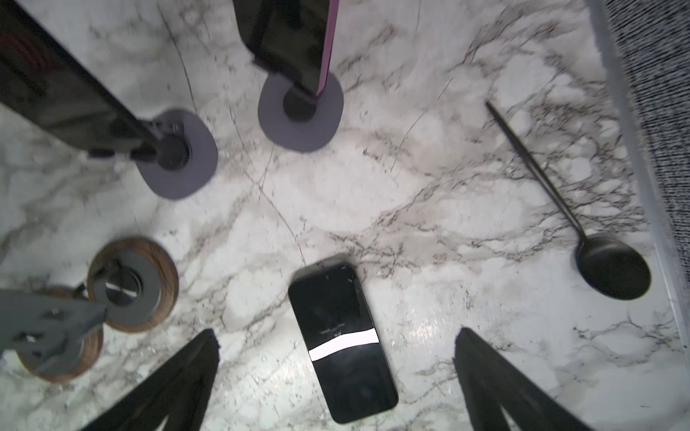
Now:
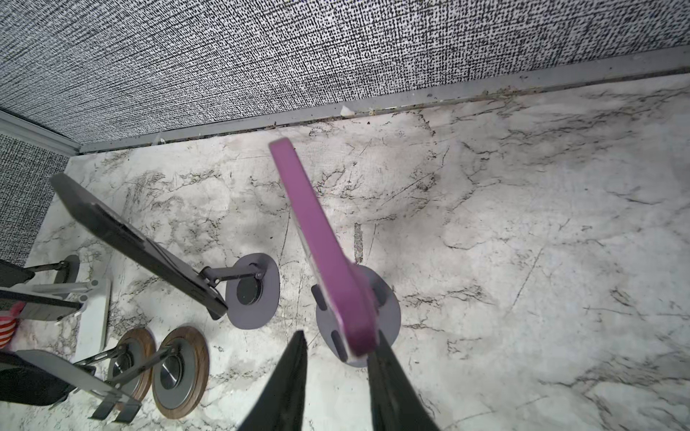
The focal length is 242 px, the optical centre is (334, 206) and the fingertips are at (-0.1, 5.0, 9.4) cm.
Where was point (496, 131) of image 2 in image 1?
out of view
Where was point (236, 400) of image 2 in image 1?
[220, 258]
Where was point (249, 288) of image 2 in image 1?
[174, 149]
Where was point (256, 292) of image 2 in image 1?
[185, 151]
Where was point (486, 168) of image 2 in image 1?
out of view
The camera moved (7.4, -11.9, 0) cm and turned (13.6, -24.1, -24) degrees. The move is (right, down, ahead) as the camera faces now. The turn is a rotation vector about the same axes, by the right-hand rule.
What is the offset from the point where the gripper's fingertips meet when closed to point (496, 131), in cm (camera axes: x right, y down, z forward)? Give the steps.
Match in image 1: out of view, so can't triangulate
Depth ≈ 23.2 cm
Right of the camera ≈ 15.6 cm
Down from the camera ≈ -6.8 cm
Offset = (right, down, depth) − fingertips = (15.6, -6.8, 23.2) − (-0.1, 5.0, 9.4) = (15.7, -11.8, 13.8) cm
Between the fingers? no
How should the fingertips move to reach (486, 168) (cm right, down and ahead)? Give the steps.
Match in image 1: out of view, so can't triangulate
Depth ≈ 22.7 cm
Right of the camera ≈ 14.3 cm
Down from the camera ≈ -3.3 cm
Offset = (right, down, depth) − fingertips = (14.3, -3.3, 22.7) − (-0.1, 5.0, 9.4) = (14.4, -8.3, 13.3) cm
Between the fingers? no
